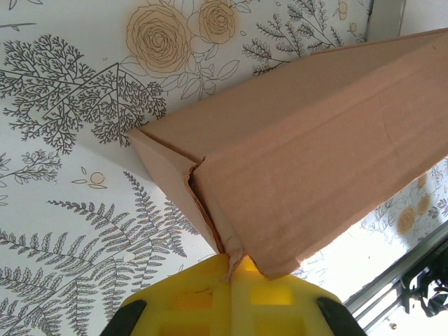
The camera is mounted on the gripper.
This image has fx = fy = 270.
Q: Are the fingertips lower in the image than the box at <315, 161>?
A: Yep
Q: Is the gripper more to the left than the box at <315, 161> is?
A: Yep
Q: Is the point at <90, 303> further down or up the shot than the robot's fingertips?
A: Down
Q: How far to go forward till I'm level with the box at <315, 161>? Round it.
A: 2 centimeters
